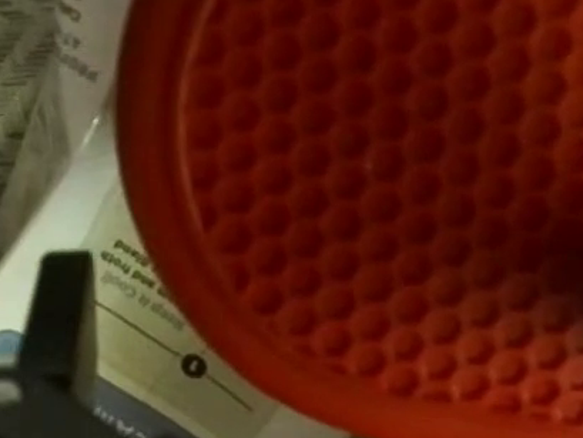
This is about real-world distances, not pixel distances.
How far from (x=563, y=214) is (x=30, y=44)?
0.516 feet

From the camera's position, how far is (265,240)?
163 millimetres

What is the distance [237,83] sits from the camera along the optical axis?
0.506ft

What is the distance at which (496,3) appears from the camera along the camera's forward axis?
0.153 m

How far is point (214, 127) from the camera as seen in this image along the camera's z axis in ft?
0.513

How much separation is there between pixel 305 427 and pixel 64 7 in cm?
10.5

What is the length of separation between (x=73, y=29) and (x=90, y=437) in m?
0.121

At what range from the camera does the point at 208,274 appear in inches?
6.38

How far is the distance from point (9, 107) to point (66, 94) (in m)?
0.071

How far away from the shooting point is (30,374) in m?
0.118

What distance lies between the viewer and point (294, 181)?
160 millimetres

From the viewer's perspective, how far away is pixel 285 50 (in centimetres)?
15.3

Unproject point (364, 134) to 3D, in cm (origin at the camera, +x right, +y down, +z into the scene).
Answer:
(1.1, -1.3, 15.8)

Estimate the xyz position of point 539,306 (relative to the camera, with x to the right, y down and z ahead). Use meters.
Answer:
(0.039, 0.014, 0.171)

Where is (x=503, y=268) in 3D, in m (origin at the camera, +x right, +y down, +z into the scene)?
(0.033, 0.008, 0.168)

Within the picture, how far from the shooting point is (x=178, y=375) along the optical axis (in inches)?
9.38
